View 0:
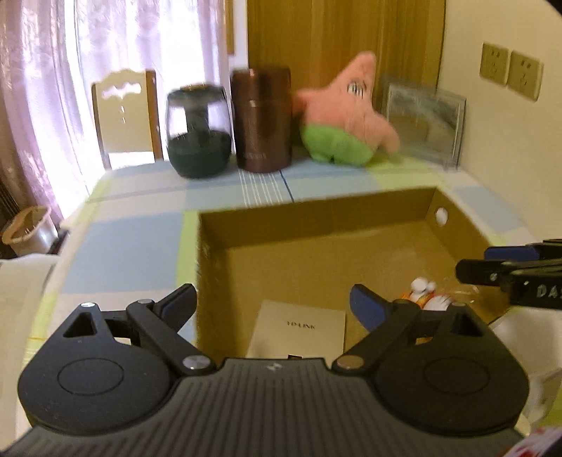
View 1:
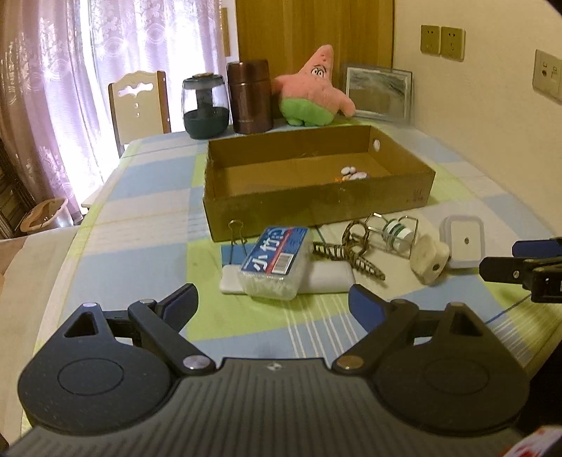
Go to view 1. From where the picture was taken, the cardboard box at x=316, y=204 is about 33 cm away.
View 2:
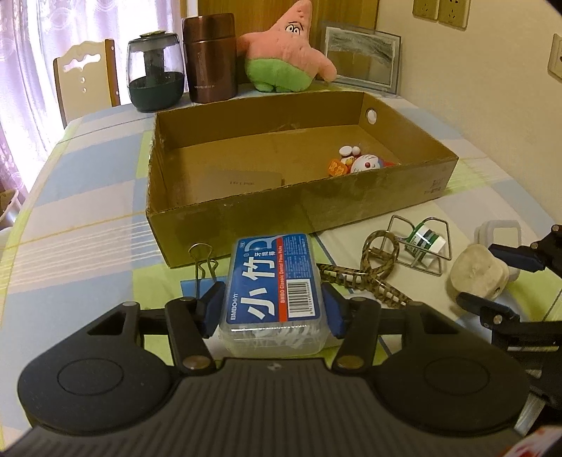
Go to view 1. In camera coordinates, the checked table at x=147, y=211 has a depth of 40 cm.
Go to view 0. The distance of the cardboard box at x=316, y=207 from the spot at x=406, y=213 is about 15 cm.
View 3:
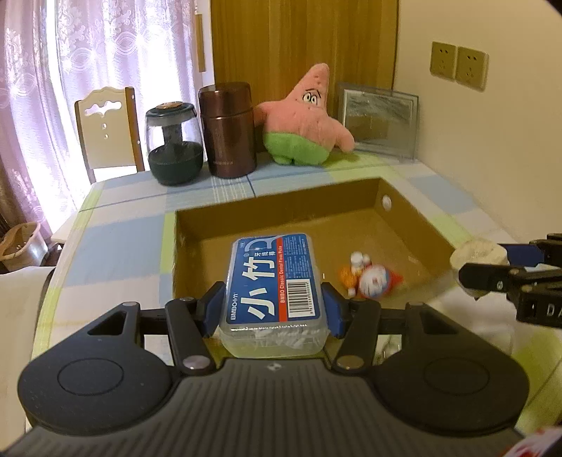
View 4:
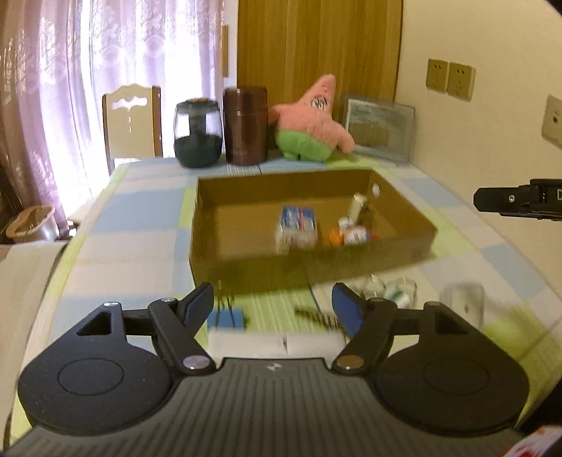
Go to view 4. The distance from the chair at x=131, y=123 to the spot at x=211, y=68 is 55 cm.
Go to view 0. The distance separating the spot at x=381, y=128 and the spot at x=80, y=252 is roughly 57 cm.
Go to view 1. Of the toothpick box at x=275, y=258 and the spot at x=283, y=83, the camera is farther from the spot at x=283, y=83.
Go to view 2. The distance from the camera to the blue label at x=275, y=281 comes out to 14 cm.
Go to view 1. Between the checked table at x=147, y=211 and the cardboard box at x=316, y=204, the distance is 27 cm.
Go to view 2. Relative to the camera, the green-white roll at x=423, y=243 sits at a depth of 21 cm.
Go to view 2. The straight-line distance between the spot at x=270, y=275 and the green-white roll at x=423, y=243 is 16 cm.
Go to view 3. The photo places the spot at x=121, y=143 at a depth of 103 cm.
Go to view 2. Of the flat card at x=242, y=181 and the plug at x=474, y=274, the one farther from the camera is the flat card.
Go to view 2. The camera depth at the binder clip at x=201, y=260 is 22 cm.
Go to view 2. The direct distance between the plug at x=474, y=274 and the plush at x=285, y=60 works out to 51 cm.
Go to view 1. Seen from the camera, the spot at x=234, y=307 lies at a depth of 26 cm.
